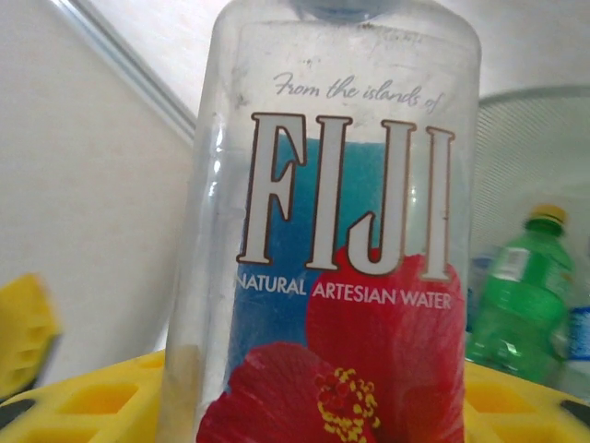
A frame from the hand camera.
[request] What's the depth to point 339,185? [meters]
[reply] Estimated at 0.059 m.
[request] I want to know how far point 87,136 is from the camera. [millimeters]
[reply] Estimated at 644 mm.
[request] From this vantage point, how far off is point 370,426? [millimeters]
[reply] Roughly 52 mm.
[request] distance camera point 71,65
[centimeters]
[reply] Roughly 61.5 cm.
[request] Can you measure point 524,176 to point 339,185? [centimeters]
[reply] My estimate is 32.4 cm.
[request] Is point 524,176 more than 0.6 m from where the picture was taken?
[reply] no
